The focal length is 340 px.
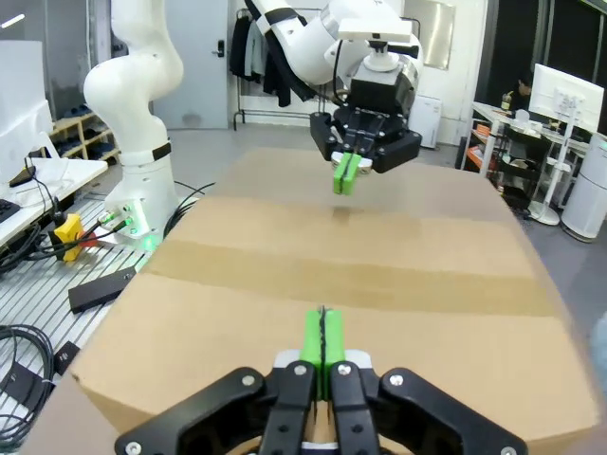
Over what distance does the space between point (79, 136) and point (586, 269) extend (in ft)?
14.38

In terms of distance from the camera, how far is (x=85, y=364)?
0.565 ft

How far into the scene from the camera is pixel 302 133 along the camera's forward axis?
150.65 inches

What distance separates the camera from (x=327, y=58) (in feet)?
1.35

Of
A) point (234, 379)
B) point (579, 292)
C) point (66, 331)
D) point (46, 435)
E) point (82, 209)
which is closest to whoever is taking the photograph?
point (234, 379)

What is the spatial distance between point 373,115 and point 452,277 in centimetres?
19.9

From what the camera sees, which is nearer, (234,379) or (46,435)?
(234,379)

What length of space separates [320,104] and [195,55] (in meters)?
1.56

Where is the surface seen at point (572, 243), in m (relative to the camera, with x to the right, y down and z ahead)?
(2.184, 0.061, 2.144)

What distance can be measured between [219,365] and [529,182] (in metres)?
3.00

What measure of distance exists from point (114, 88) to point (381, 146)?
0.46 m

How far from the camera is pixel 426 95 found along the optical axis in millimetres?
3611

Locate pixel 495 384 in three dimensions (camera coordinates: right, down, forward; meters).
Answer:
(0.122, 0.095, 0.178)

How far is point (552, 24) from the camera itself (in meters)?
2.51

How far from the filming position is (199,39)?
3.23 m

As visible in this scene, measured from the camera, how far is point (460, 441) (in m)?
0.07

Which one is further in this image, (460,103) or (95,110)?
(460,103)

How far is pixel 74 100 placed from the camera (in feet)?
8.48

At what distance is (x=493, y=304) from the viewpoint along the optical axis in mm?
237

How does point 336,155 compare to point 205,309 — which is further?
point 336,155

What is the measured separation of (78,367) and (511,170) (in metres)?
2.83

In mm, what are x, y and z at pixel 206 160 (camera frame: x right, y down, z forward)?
(-921, -703, 3036)

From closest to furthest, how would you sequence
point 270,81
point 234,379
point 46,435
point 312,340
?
point 234,379
point 312,340
point 46,435
point 270,81
